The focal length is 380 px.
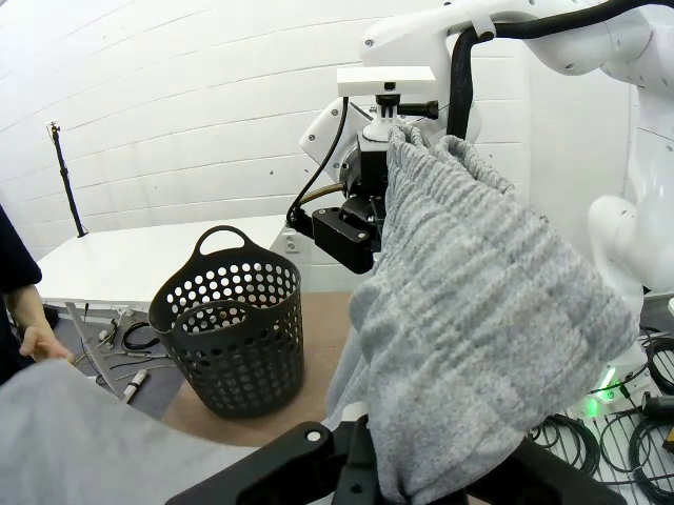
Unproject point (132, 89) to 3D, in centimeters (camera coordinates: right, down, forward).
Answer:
(-112.1, -92.3, 175.1)

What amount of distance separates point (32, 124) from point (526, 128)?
3017 mm

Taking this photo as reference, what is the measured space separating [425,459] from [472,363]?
0.077 ft

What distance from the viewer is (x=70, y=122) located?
1.853 meters

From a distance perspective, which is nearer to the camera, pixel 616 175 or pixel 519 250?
pixel 519 250

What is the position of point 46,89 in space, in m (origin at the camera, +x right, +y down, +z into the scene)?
(-1.857, -1.077, 1.766)

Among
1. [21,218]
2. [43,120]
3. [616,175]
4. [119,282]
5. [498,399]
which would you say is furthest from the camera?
[21,218]

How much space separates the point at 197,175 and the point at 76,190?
3.129 feet

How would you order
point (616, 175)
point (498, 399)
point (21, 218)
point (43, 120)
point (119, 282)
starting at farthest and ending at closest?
point (21, 218), point (43, 120), point (616, 175), point (119, 282), point (498, 399)

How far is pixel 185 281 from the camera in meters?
0.621

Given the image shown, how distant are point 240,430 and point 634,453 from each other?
70.6cm

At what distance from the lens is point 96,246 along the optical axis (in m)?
1.374

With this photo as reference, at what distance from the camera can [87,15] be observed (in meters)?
1.553

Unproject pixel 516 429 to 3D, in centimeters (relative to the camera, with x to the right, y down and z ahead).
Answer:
(3.8, 3.7, 6.9)

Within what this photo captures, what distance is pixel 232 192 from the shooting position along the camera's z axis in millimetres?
1931

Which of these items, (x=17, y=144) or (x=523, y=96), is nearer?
(x=523, y=96)

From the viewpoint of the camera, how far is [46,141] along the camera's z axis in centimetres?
192.0

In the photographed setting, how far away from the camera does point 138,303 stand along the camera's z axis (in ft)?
3.124

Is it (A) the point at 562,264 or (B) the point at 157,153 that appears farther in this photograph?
(B) the point at 157,153

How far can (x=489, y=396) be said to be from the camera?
2.85 inches

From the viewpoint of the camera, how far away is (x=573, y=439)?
1.814ft

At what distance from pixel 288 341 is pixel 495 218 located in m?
0.487

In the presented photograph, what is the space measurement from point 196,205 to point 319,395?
5.406 feet
